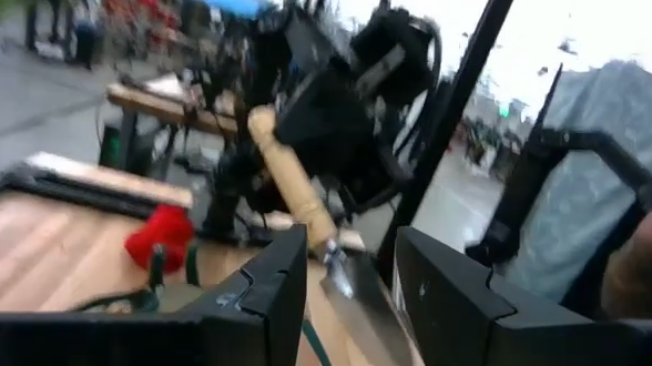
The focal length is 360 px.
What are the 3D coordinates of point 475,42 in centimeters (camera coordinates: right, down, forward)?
(26.5, -24.9, 63.9)

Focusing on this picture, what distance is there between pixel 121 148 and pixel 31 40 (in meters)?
4.482

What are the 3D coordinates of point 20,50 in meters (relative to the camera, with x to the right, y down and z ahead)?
(-3.994, -1.733, 4.568)

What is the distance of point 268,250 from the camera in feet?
0.282

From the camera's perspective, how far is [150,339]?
3.4cm

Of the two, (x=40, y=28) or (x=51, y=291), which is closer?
(x=51, y=291)

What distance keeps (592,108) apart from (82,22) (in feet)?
18.240

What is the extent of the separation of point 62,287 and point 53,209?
21.6cm

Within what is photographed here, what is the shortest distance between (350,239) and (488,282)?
837mm

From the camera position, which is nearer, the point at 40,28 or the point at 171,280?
the point at 171,280

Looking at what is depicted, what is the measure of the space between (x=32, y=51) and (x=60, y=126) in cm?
247.9

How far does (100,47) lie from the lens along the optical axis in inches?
181.52

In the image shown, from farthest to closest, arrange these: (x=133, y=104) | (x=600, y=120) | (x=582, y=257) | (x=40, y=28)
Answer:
(x=40, y=28) → (x=582, y=257) → (x=600, y=120) → (x=133, y=104)

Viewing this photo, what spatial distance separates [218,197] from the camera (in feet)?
2.285

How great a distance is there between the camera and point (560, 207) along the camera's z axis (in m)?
2.211

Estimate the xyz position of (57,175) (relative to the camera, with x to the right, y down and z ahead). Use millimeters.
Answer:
(-533, -14, 693)

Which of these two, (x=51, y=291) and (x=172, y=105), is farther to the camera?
(x=172, y=105)

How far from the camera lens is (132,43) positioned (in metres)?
4.522

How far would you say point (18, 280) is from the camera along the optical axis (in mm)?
456

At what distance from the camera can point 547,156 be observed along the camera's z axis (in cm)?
75.7

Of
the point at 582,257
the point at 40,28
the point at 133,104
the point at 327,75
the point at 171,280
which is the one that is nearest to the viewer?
the point at 327,75

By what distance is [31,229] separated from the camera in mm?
552

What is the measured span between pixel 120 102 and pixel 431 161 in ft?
4.921
